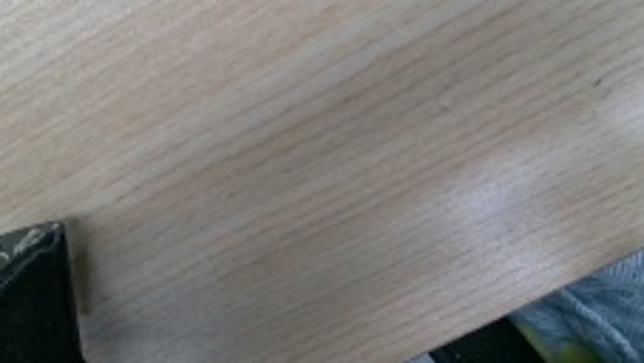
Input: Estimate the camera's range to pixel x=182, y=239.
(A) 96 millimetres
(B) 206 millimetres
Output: A
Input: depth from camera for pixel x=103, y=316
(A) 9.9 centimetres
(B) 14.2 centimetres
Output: A
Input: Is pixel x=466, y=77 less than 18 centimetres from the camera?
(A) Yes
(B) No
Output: A
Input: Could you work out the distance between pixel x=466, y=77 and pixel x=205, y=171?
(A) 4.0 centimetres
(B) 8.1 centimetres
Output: A
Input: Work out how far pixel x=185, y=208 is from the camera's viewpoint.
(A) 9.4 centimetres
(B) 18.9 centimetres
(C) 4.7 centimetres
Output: A
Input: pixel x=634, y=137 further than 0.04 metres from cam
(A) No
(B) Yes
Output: B
